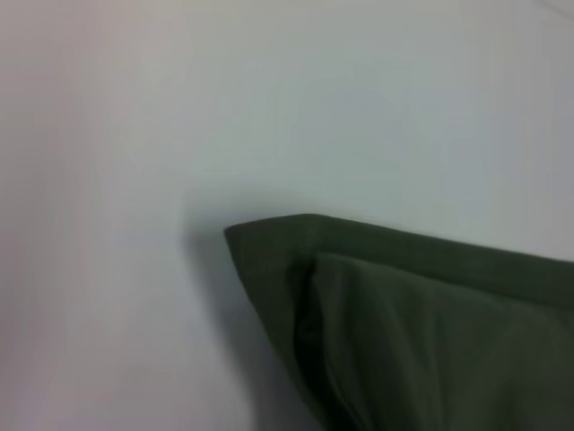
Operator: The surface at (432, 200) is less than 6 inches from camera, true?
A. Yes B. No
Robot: B. No
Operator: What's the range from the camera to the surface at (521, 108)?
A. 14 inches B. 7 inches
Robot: A. 14 inches
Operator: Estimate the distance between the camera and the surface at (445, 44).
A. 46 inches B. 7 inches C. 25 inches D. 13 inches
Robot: D. 13 inches
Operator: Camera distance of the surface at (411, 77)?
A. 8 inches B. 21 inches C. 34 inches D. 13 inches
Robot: D. 13 inches
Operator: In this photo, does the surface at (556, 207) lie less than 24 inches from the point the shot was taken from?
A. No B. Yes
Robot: B. Yes
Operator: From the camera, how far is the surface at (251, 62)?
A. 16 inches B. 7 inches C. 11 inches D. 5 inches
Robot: C. 11 inches
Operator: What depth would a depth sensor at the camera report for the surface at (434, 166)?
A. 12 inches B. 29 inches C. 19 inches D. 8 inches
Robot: A. 12 inches
